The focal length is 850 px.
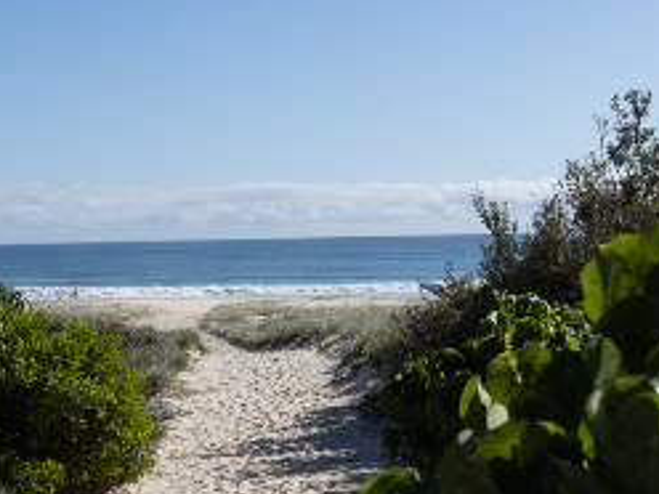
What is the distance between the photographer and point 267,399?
14682 mm

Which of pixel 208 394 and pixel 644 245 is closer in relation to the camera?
pixel 644 245

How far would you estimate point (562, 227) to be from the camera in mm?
12949

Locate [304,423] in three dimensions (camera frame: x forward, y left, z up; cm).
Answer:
(1241, 41, -254)

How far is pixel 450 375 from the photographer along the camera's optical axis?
599cm

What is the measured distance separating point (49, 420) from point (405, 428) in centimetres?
320

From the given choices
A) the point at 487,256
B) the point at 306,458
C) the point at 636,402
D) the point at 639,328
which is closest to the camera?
the point at 636,402

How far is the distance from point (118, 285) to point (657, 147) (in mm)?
65250

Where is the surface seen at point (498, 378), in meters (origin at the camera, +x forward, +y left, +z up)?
(1.19, -0.21, -0.17)

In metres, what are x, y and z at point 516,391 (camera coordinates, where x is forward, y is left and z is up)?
(1.16, -0.23, -0.19)

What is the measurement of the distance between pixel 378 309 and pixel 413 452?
2210 cm

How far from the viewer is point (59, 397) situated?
24.3 ft

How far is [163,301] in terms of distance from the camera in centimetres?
5185

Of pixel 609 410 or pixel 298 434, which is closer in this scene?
pixel 609 410

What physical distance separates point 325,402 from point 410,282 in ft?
191

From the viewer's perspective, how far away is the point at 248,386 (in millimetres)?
16296

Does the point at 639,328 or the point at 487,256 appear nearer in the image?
the point at 639,328

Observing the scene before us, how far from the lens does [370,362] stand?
626 inches

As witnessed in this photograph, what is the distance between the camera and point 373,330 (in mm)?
19515

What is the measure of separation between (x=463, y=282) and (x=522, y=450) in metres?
12.7

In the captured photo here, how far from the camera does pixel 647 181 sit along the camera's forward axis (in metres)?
14.9

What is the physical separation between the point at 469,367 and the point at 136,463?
11.9 ft

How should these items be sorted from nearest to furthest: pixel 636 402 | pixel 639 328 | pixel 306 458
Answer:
1. pixel 636 402
2. pixel 639 328
3. pixel 306 458
